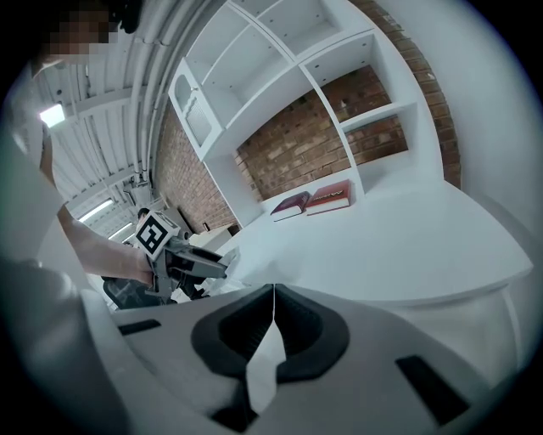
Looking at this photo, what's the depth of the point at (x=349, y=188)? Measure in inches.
18.3 in

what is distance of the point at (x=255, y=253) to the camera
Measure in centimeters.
43.6 cm

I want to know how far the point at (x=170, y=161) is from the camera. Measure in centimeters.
155.4 cm

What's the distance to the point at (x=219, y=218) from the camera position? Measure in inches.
62.4 in

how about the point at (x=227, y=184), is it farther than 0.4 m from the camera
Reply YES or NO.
YES

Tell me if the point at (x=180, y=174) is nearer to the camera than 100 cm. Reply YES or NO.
NO

